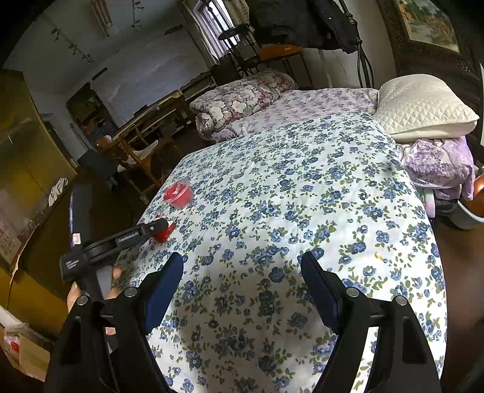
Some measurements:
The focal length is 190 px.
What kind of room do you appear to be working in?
You can see a bed, so it looks like a bedroom.
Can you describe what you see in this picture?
A bed covered with a blue and white floral sheet fills most of the view, with a folded quilt at the far end, a pale pillow at the upper right, a few small red items on the left, and dark gripper fingers in front.
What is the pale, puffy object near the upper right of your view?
It is a cream-coloured pillow.
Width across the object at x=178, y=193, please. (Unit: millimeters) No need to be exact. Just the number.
48
